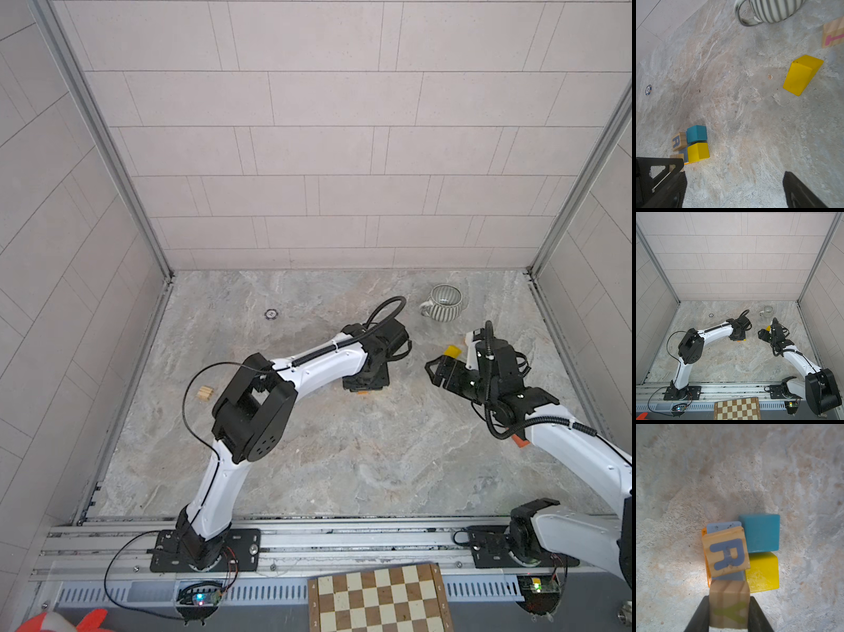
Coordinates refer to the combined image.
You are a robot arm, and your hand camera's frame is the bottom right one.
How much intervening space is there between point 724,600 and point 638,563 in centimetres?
10.5

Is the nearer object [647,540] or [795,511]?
[647,540]

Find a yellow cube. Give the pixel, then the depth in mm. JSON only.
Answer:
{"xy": [762, 571], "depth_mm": 104}

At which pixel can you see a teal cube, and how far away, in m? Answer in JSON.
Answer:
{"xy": [762, 533], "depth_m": 0.099}

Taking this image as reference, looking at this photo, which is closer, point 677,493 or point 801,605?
point 677,493

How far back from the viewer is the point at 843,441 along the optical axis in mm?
132

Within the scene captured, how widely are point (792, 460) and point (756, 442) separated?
0.039 metres

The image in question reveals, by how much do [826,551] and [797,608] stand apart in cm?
7.6

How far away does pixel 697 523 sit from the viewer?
118 mm

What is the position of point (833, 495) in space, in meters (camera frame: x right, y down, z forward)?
(0.099, -0.032, 0.139)

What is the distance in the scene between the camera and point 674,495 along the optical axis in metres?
0.110

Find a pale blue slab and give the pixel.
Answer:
(722, 527)

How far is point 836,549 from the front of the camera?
15.1 centimetres

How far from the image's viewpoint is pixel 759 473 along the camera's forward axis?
0.400ft

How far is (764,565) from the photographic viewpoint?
103 millimetres

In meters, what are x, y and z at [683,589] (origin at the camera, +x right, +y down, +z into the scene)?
(-0.065, 0.066, 0.125)

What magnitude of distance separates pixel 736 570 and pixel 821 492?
0.121m

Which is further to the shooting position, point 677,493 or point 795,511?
point 795,511

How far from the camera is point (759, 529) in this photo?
9.8 cm

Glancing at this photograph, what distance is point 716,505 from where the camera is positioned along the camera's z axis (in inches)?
4.67
